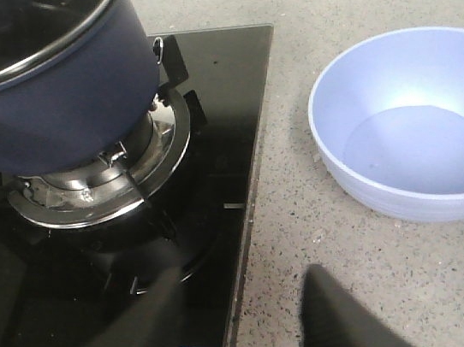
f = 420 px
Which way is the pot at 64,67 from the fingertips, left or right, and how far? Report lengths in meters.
Maybe 0.104 m to the left.
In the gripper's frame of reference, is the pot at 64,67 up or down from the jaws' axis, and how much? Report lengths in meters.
Shift 0.047 m up.
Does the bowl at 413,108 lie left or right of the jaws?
It's right for the bowl at 413,108.
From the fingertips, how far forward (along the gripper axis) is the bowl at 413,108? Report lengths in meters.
Approx. 0.238 m.
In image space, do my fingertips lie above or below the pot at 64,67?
In the photo, the fingertips are below the pot at 64,67.
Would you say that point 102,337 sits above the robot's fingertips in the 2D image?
No.
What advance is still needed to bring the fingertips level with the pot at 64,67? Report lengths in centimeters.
I'd say 15.6 cm.
